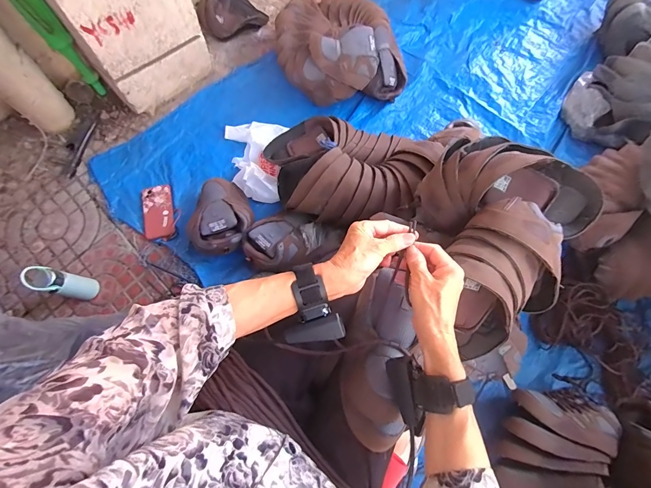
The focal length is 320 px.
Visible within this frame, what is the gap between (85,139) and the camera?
39.56 inches

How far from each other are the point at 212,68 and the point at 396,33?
69.1cm

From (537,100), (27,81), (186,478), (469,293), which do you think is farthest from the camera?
(537,100)

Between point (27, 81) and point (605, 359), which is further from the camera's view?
point (27, 81)

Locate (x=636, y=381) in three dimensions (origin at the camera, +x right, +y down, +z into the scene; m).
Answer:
(0.739, 0.327, 0.759)

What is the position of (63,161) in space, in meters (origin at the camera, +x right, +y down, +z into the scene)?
(-0.807, -0.255, 0.982)

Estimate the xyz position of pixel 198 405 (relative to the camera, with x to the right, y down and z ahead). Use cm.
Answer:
(-15.5, 19.9, 39.1)

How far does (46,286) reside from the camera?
727mm

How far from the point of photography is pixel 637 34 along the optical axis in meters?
1.108

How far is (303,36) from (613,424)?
3.994 ft

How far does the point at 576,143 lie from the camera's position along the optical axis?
1.110 metres

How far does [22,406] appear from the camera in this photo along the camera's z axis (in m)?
0.204

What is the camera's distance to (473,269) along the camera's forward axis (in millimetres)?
457

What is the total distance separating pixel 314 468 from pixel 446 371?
18.0 centimetres

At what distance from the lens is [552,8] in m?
1.304

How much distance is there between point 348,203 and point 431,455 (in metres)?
0.544

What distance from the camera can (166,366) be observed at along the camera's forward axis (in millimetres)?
287

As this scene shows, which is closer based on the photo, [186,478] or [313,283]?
[186,478]

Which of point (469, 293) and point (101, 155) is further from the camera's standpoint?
point (101, 155)

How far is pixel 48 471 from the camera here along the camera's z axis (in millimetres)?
178

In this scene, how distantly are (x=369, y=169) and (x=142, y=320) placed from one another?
0.603 m

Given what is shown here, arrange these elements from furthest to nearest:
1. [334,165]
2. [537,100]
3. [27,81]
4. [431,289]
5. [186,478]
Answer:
1. [537,100]
2. [27,81]
3. [334,165]
4. [431,289]
5. [186,478]

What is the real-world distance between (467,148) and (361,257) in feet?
1.258
